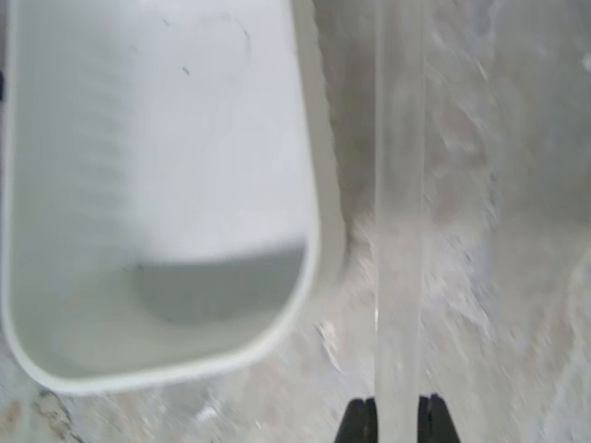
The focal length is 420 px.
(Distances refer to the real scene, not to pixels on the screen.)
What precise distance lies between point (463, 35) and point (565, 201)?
0.10 meters

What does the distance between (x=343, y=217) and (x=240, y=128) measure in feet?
0.28

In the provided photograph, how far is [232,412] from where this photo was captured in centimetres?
25.7

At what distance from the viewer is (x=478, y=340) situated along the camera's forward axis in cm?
20.7

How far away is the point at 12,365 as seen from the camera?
321 millimetres

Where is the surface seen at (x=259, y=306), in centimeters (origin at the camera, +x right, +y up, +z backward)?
(-1.7, -4.4, -25.7)

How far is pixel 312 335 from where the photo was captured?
0.24m

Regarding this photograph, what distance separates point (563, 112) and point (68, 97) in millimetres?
289

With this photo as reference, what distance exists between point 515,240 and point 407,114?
0.289 feet

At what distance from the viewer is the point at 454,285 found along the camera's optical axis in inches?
8.42

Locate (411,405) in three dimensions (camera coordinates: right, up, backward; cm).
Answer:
(6.1, -8.8, -21.7)

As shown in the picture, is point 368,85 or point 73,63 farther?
point 73,63

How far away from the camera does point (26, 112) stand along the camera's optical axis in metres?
0.27

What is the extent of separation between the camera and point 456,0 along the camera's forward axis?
0.23m

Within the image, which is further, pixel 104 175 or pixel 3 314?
pixel 104 175

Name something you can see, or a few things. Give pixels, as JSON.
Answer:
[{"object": "clear straight ruler", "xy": [399, 174]}, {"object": "box wall", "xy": [304, 84]}]

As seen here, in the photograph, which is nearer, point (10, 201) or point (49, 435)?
point (10, 201)

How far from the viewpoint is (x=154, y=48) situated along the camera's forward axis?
0.998 feet
